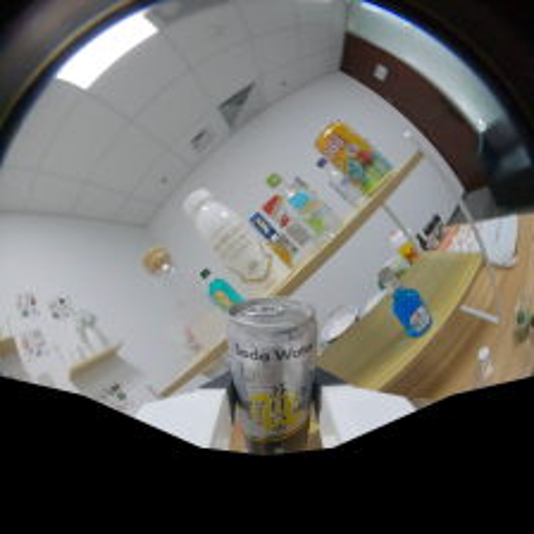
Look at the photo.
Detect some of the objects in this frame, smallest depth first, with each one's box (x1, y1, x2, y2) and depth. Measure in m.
1. yellow can: [315, 122, 391, 195], 0.194 m
2. blue liquid bottle: [379, 267, 431, 339], 0.194 m
3. clear plastic bottle: [267, 174, 343, 243], 0.206 m
4. white bottle: [184, 188, 291, 298], 0.212 m
5. clear plastic bottle: [143, 246, 226, 350], 0.232 m
6. clear plastic bottle: [317, 157, 365, 207], 0.294 m
7. teal liquid bottle: [200, 269, 243, 312], 0.335 m
8. clear plastic bottle: [379, 255, 410, 291], 0.571 m
9. yellow bottle: [391, 231, 417, 265], 0.585 m

